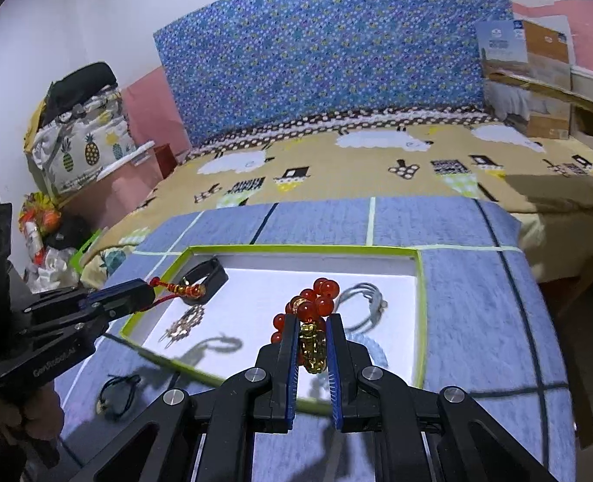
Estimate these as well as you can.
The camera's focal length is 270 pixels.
- Depth of the spot at pixel <368, 60> from the viewer?
- 1.041m
- For this image, is the spot at pixel <237, 43> less than 0.5m away from the camera? Yes or no?
- no
- Out of the spot at pixel <325, 448> and the spot at pixel <415, 164>, which is closer in?
- the spot at pixel <325, 448>
- distance camera the spot at pixel <463, 366>
- 0.154m
- The spot at pixel <370, 150> is how far from the camera?
- 0.783m
